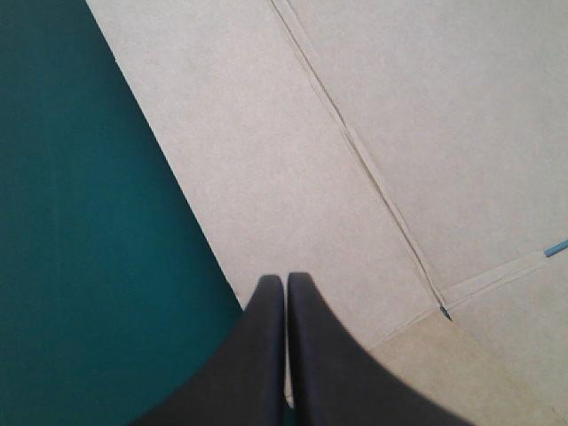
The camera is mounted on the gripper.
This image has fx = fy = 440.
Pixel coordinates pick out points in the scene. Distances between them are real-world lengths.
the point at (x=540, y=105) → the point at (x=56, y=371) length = 0.327 m
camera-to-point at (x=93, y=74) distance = 0.294 m
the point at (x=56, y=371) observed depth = 0.279 m
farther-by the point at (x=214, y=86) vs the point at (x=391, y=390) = 0.208 m
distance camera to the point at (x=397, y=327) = 0.243 m
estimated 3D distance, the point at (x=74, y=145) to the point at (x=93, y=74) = 0.049 m
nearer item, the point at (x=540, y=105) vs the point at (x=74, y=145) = the point at (x=540, y=105)
